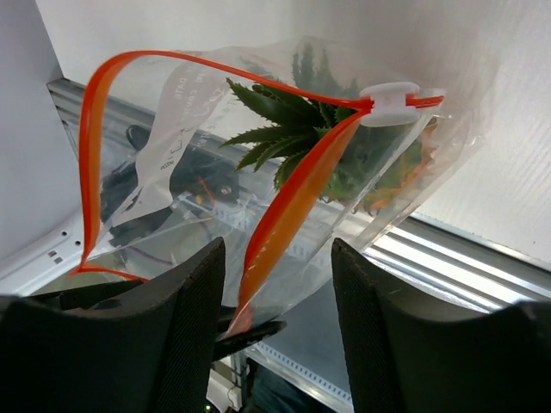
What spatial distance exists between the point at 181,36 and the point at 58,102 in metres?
0.37

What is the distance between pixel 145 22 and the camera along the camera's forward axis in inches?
16.14

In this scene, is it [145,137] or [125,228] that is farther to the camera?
[145,137]

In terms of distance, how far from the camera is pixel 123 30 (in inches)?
17.12

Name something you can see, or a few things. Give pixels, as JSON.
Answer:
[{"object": "white slider", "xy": [389, 103]}]

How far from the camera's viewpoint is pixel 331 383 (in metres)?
0.66

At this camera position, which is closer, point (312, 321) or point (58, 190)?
point (312, 321)

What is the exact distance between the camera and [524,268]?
13.34 inches

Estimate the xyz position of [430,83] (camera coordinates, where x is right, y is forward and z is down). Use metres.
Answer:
(0.132, 0.287, -0.096)

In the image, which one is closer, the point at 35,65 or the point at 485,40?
the point at 485,40

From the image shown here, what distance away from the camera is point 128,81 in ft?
1.62

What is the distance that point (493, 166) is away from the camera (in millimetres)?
297

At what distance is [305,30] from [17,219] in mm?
636

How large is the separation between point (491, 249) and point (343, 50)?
24.8 centimetres

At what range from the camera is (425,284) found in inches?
3.85

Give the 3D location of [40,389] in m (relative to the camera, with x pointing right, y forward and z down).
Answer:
(-0.038, 0.057, 0.032)

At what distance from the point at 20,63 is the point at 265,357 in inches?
28.24

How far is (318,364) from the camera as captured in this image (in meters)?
0.65
